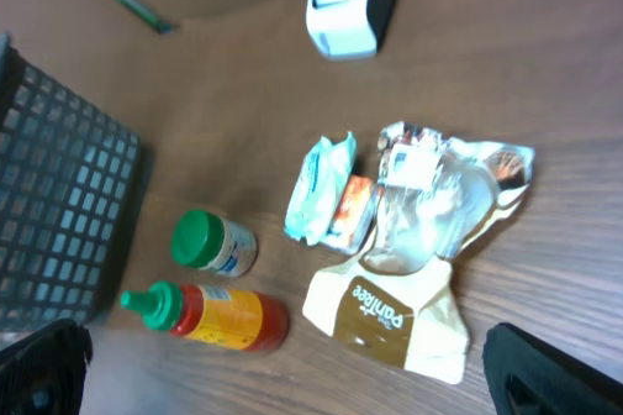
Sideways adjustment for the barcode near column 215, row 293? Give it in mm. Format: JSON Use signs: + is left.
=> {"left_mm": 75}
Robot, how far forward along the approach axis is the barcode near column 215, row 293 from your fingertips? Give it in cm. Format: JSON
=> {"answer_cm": 22.6}
